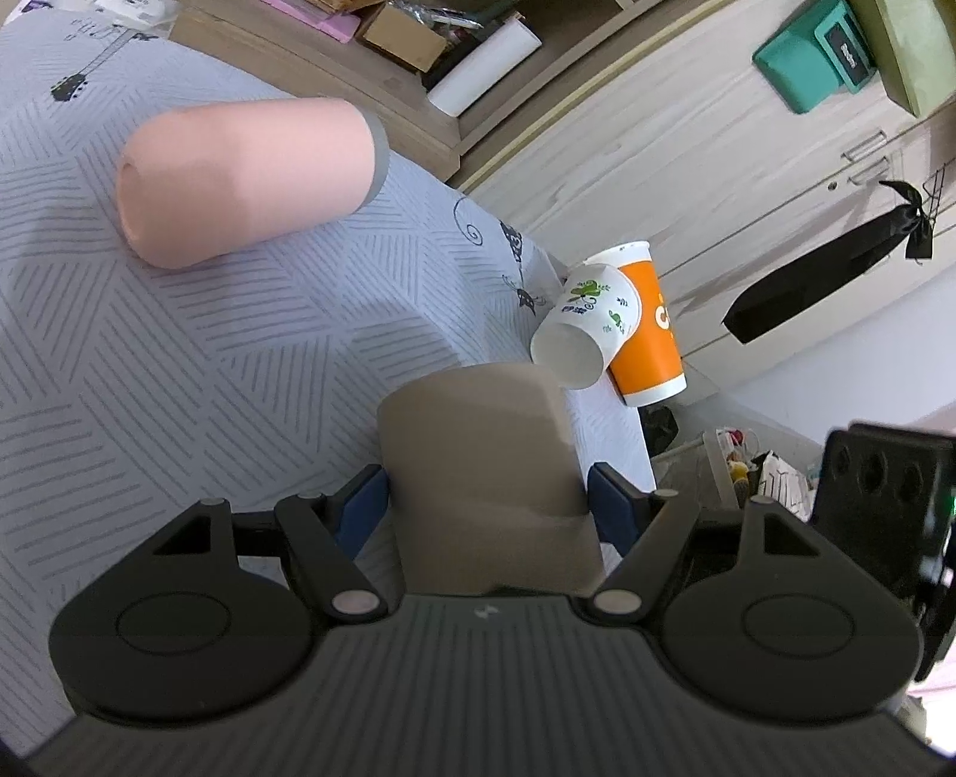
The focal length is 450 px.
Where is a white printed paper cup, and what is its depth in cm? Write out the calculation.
Position in the image: (596, 314)
Edges: (554, 306), (621, 347)
Size in the image = √((621 - 554)² + (347 - 306)²) = 79 px
Physical size ≈ 5.3 cm
Distance = focal length × physical size / size in the image = 450 × 5.3 / 79 = 30.2 cm
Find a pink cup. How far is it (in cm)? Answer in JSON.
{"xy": [210, 181], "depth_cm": 11.8}
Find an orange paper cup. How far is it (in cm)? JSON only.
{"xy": [645, 368], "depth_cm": 36.1}
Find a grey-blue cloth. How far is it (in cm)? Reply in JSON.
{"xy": [240, 376], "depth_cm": 15.1}
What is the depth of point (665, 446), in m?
1.26
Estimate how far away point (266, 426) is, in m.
0.15
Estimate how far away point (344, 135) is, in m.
0.16
